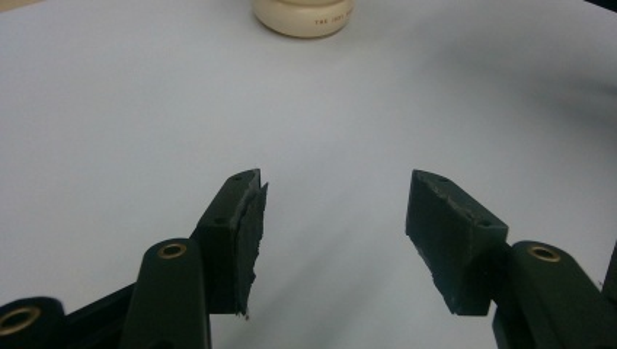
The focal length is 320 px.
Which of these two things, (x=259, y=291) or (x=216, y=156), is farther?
(x=216, y=156)

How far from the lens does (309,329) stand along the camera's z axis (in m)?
0.166

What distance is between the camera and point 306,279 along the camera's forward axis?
18.1cm

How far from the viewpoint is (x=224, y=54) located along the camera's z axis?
0.945 feet

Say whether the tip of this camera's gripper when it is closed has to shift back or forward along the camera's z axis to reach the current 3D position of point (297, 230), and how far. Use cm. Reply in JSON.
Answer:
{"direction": "forward", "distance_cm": 8.4}

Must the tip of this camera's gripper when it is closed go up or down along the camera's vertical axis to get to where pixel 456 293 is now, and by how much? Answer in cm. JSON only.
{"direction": "down", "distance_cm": 2.1}

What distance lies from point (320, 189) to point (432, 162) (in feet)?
0.300

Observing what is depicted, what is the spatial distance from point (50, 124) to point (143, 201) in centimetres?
10.2

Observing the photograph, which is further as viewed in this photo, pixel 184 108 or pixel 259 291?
pixel 184 108

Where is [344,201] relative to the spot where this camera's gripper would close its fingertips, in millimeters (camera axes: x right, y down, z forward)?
(14, 10, 99)

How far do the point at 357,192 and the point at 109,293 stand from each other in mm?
156

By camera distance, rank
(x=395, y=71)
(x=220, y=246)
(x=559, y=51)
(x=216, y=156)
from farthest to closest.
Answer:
(x=559, y=51) → (x=395, y=71) → (x=216, y=156) → (x=220, y=246)

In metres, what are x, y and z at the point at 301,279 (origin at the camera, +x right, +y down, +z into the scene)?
(-0.004, 0.060, 0.180)

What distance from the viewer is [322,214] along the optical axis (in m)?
0.206

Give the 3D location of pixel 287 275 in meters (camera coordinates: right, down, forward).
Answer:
(-0.012, 0.058, 0.181)

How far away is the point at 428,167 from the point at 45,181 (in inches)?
10.26

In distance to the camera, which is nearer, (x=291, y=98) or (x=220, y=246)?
(x=220, y=246)

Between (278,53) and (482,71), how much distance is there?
7.93 inches

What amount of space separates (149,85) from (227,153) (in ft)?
0.321

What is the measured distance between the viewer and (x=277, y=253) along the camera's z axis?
188 mm

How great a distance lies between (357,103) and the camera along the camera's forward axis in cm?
26.7

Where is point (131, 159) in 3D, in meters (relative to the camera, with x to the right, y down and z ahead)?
(-0.121, -0.011, 0.216)

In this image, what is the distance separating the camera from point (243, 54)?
290 millimetres

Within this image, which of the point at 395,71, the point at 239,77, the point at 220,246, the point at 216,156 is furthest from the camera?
the point at 395,71

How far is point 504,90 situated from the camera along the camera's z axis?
0.297 meters

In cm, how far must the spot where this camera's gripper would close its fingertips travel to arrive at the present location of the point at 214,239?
5.2

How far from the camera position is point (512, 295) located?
6.4 centimetres
